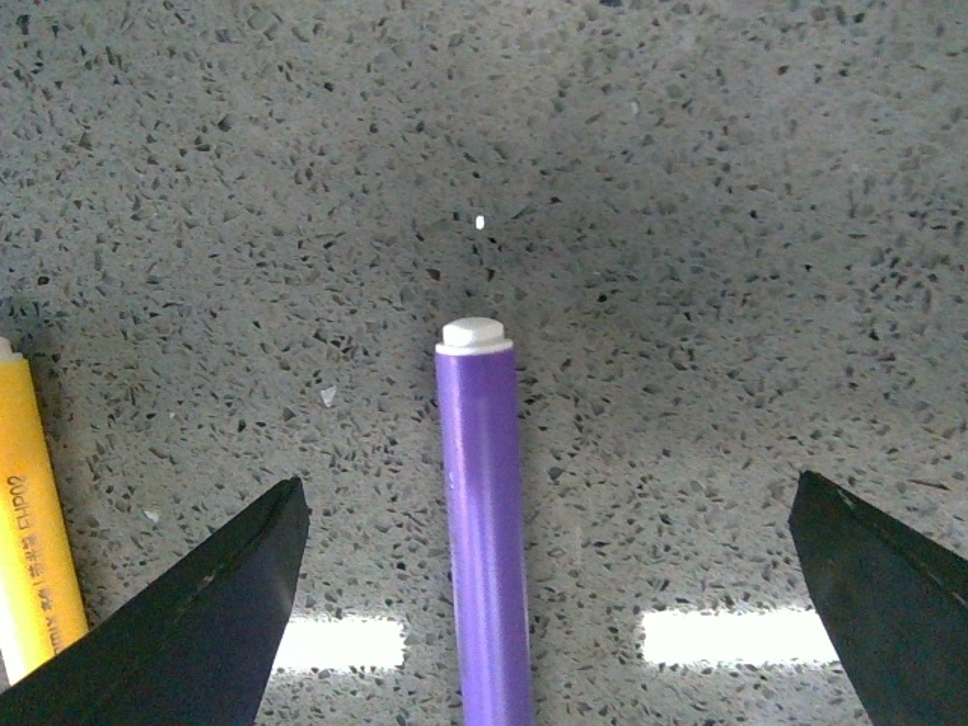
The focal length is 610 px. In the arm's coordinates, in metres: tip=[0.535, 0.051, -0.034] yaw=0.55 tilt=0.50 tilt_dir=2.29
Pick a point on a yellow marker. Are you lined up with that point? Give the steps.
Yellow marker: at (34, 522)
Going straight down, the gripper lands at: (534, 466)
Gap right in the picture ≈ -0.109 m
Gap up in the picture ≈ -0.014 m
Picture right, in the arm's axes = (cos(yaw), sin(yaw)) = (cos(0.55), sin(0.55)) = (0.853, 0.523)
Picture up, in the arm's axes = (-sin(yaw), cos(yaw)) = (-0.523, 0.853)
Move = gap right · picture right + gap up · picture up = -0.109 · (0.853, 0.523) + (-0.014) · (-0.523, 0.853) = (-0.086, -0.069) m
New position = tip + move = (0.535, 0.051) + (-0.086, -0.069) = (0.449, -0.018) m
Length of the move = √((-0.086)² + (-0.069)²) = 0.110 m
Lined up (within 0.02 m)? 0.110 ≥ 0.02, so no
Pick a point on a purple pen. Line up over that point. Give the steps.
Purple pen: at (484, 516)
Going straight down, the gripper lands at: (534, 466)
Gap right in the picture ≈ -0.010 m
Gap up in the picture ≈ -0.009 m
Picture right, in the arm's axes = (cos(yaw), sin(yaw)) = (cos(0.55), sin(0.55)) = (0.853, 0.523)
Picture up, in the arm's axes = (-sin(yaw), cos(yaw)) = (-0.523, 0.853)
Move = gap right · picture right + gap up · picture up = -0.010 · (0.853, 0.523) + (-0.009) · (-0.523, 0.853) = (-0.004, -0.013) m
New position = tip + move = (0.535, 0.051) + (-0.004, -0.013) = (0.531, 0.038) m
Length of the move = √((-0.004)² + (-0.013)²) = 0.014 m
Lined up to begin with (within 0.02 m)? 0.014 < 0.02, so yes
